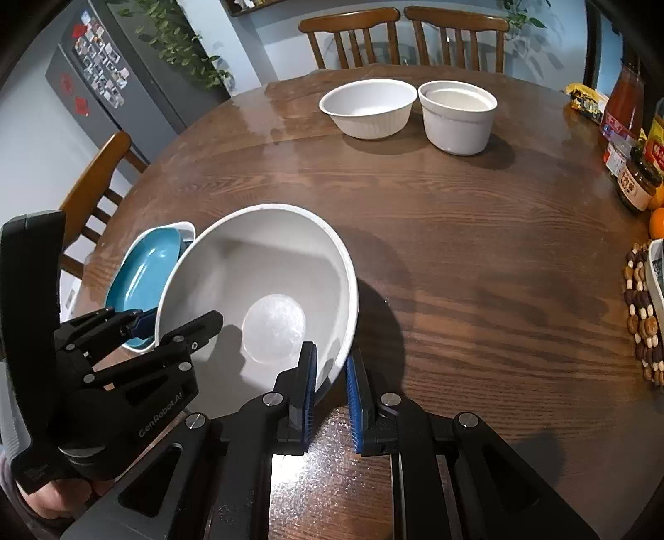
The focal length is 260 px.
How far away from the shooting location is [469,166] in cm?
21.5

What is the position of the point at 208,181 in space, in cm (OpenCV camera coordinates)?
(-17.7, -15.1, 32.3)

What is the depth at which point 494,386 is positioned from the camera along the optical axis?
131 millimetres

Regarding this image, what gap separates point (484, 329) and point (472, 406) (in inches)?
2.06

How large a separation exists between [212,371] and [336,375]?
0.354 ft

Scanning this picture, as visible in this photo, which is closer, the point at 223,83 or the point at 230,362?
the point at 230,362

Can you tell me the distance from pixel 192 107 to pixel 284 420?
1.501 metres

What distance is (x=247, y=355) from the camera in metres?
0.179

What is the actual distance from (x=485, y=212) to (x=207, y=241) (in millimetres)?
229

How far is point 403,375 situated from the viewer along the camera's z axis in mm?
152

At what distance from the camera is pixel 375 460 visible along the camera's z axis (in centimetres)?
13.1

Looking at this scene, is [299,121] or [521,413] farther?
[299,121]

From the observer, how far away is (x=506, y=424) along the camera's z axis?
117 mm

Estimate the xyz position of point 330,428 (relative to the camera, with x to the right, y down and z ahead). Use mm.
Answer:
(1, 93, 148)

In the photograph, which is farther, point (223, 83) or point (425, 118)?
point (223, 83)

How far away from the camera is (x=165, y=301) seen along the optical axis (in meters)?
0.160

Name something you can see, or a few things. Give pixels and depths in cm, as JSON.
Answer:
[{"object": "bowl", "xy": [266, 291], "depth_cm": 19.2}]

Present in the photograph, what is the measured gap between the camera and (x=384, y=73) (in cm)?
37.6
